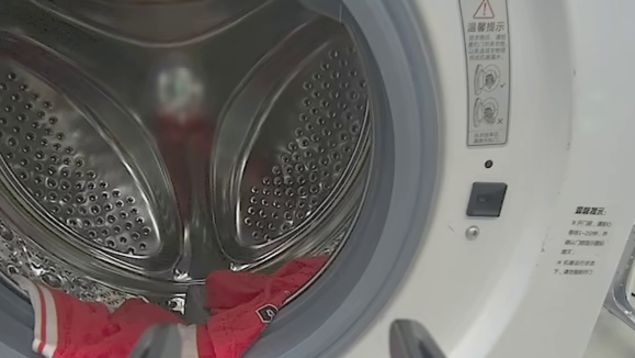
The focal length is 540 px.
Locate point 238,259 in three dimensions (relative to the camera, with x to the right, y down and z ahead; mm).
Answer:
(-100, 102, 666)

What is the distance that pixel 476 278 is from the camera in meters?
0.337

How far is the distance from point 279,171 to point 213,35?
0.173 meters

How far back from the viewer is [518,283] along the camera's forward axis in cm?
33.2

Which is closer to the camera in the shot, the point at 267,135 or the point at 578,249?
the point at 578,249

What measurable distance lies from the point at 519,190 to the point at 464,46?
91 mm

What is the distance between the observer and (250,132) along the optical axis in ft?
2.098

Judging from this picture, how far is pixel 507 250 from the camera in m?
0.333

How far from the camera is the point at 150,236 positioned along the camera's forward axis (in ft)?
2.127

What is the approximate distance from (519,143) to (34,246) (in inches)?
20.40

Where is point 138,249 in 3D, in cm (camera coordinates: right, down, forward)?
(-22.3, 8.7, 64.8)

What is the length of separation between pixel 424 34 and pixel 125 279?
493mm

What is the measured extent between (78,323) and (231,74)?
13.39 inches

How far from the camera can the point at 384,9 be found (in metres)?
0.284

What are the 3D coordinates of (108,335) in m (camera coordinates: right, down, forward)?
(-0.153, 0.113, 0.366)

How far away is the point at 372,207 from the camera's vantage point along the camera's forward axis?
333 mm

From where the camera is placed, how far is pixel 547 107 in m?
0.309

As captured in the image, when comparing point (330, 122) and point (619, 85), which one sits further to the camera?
point (330, 122)

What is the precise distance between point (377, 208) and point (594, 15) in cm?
14.6

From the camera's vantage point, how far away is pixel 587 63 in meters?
0.299

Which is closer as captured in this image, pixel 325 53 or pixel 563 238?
pixel 563 238
